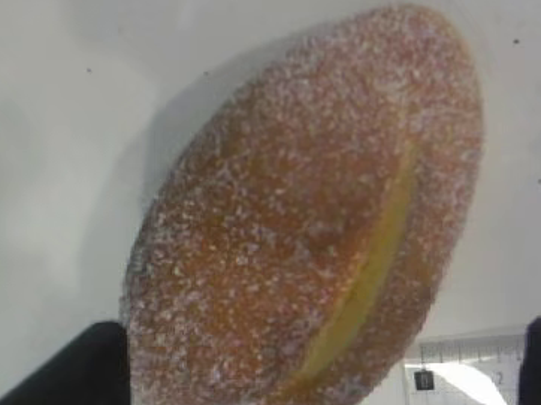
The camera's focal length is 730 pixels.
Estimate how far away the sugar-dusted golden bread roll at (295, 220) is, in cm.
14.5
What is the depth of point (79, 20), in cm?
20.1
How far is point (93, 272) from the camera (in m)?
0.21
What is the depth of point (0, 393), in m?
0.21
